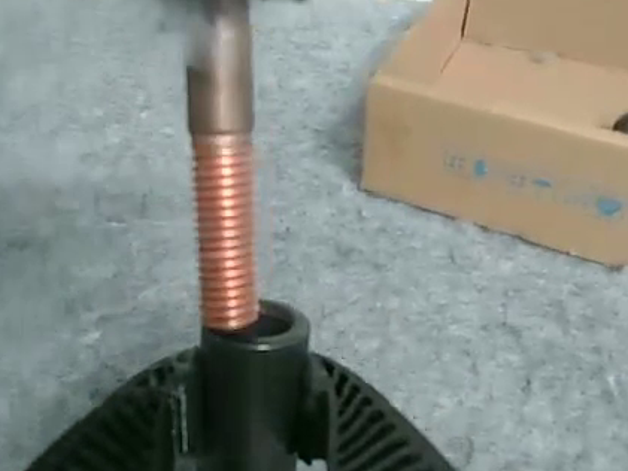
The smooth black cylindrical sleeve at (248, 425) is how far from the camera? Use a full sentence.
The distance from the camera to the smooth black cylindrical sleeve at (248, 425) is 11 centimeters.

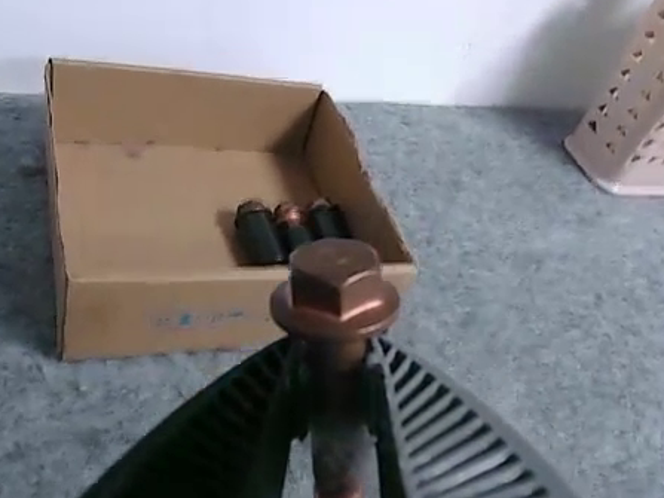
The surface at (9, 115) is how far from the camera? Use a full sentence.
The distance from the camera to the surface at (9, 115) is 39 centimeters.

